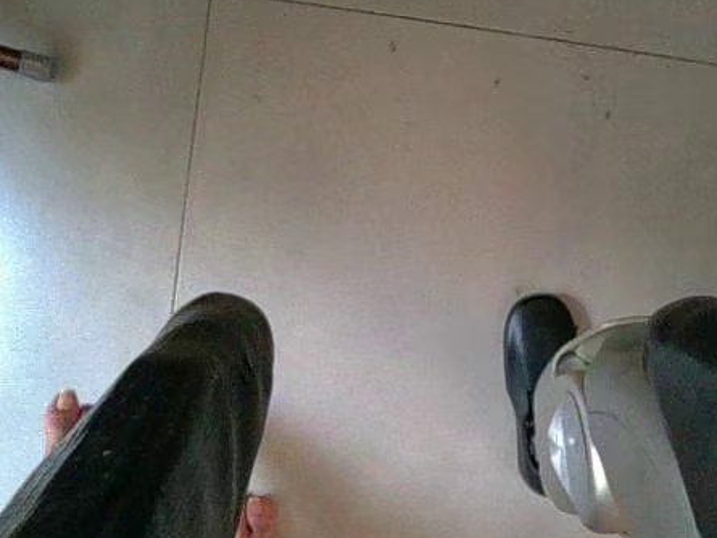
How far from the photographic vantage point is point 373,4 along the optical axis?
62.3 cm

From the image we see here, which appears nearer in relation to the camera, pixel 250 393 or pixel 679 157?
pixel 250 393

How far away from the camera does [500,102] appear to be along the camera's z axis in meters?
0.612

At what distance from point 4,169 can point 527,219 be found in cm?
51.9

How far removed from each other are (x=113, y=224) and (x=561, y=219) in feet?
1.445

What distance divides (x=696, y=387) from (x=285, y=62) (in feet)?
2.000

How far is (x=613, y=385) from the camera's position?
0.263 meters

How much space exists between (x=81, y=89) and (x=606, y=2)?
1.647ft

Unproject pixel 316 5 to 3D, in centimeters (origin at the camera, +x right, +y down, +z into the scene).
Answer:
(-3.8, -24.6, 63.3)

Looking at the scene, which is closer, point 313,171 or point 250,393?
point 250,393

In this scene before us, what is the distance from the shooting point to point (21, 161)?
688mm

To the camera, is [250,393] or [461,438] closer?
[250,393]

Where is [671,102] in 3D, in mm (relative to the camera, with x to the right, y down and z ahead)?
(285, -153, 586)

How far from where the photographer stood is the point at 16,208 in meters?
0.703

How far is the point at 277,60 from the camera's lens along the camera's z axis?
64.3cm

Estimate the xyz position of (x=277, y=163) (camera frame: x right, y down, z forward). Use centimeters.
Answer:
(-7.7, -10.1, 65.1)

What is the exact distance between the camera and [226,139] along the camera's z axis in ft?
2.155

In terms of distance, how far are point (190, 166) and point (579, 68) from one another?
14.98 inches

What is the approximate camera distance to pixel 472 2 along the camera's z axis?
60.8 centimetres

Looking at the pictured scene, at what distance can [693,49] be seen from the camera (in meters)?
0.579

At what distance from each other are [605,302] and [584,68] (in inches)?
8.61
